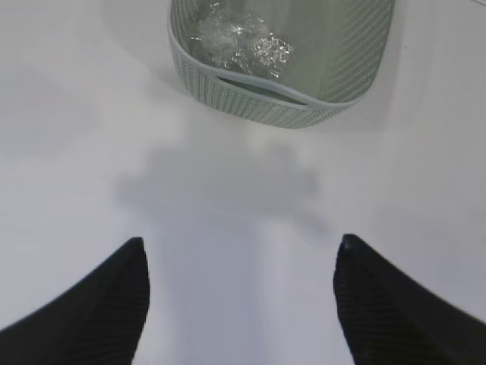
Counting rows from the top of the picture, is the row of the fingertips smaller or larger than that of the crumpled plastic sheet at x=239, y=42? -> Larger.
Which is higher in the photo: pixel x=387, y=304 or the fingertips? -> The fingertips.
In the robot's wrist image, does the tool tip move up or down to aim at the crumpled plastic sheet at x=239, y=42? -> up
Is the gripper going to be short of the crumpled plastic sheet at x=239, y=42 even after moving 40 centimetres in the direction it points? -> No.
